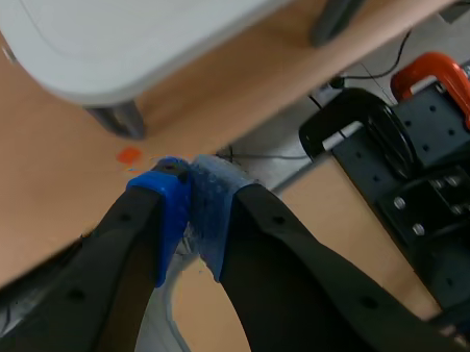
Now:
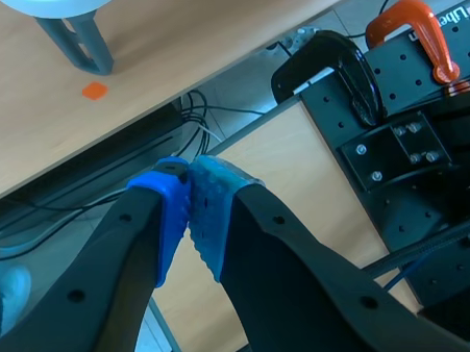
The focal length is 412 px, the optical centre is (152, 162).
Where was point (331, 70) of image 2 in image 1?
[361, 125]
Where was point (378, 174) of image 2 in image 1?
[420, 227]
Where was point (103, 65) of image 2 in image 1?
[136, 130]
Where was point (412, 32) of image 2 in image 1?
[439, 84]
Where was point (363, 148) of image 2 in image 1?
[401, 201]
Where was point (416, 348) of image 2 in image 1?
on the gripper
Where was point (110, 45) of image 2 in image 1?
[143, 110]
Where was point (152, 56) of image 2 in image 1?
[183, 120]
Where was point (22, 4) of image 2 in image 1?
[69, 96]
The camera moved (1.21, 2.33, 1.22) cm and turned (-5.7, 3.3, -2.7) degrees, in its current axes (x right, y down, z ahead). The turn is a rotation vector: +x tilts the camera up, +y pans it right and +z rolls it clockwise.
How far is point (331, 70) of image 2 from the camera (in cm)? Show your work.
Match in image 1: (361, 125)
Lens distortion: small
With the camera's turn undone = (361, 125) rotated by (5.7, -3.3, 2.7) degrees = (337, 94)
Shift in y = 94 - 70 = 24 px
Pixels from centre = 94 - 162 = -68 px
Depth = (focal length * move down - pixels from centre * move ahead) / shift = (412 * 2.33 - (-68) * 1.22) / 24 = (959.96 - (-82.96)) / 24 = 1042.92 / 24 = 43.5 cm
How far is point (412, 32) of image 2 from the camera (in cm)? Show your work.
Match in image 1: (439, 84)
Lens distortion: too large to triangulate
Depth ~ 41.9 cm
